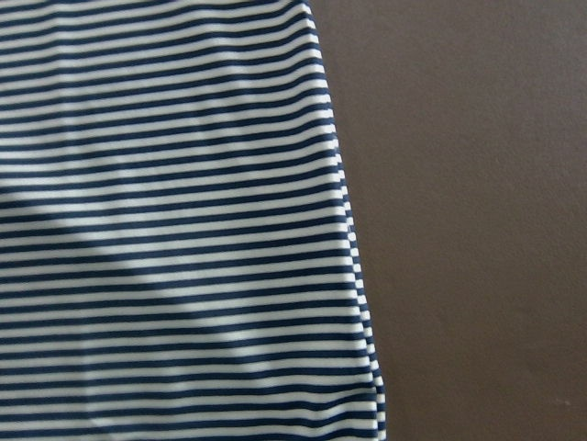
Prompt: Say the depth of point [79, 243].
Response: Point [79, 243] sits about 7.3 inches away.

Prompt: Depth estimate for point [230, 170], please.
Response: 7.0 inches, roughly.

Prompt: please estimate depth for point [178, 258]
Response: About 7.0 inches.

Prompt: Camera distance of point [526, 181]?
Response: I'd say 6.7 inches.

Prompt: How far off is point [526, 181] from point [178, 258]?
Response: Roughly 5.7 inches.

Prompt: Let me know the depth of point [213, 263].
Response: Close to 6.9 inches.

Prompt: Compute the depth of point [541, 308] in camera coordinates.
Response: Its depth is about 6.5 inches.

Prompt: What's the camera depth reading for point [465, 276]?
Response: I'd say 6.6 inches.

